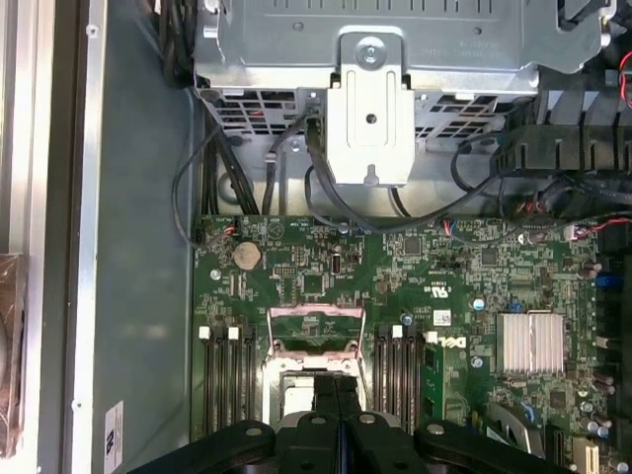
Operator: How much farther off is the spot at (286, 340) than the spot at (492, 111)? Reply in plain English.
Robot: Close to 4.8 cm.
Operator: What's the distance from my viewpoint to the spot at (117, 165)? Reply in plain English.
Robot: 17.1 cm or so.
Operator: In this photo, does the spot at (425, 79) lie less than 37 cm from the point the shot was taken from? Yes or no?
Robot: Yes.
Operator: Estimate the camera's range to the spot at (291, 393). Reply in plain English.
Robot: 27.9 cm.
